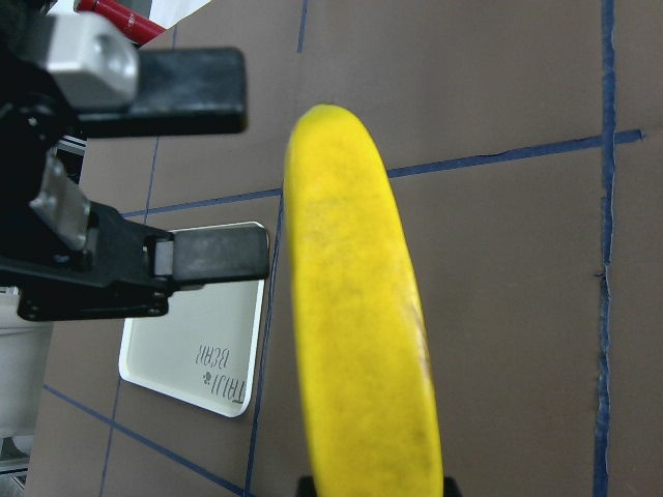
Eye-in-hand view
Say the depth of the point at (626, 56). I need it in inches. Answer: 15.5 inches
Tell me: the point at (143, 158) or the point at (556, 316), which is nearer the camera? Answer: the point at (556, 316)
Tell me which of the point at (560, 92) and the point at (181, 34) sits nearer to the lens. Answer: the point at (560, 92)
